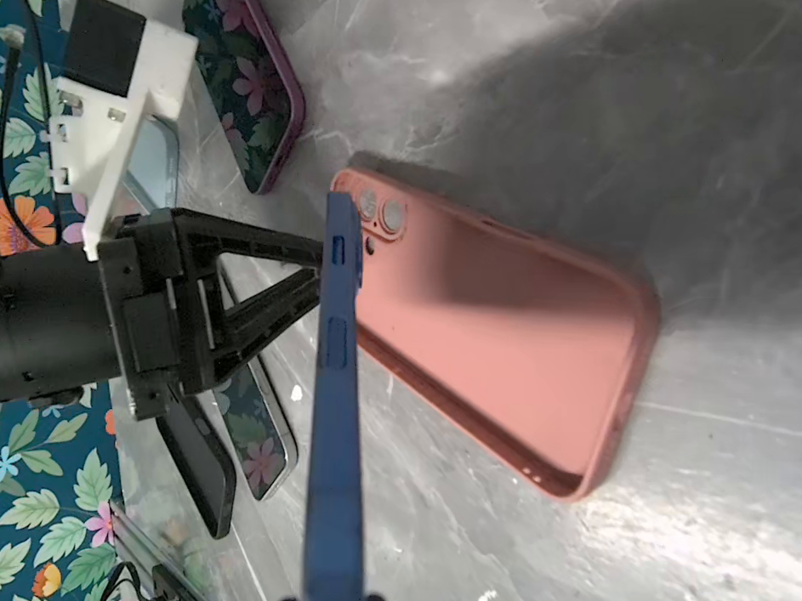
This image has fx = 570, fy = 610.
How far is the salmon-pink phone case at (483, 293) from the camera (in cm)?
21.9
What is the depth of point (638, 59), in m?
0.161
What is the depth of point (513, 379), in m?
0.207
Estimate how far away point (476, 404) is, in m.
0.222
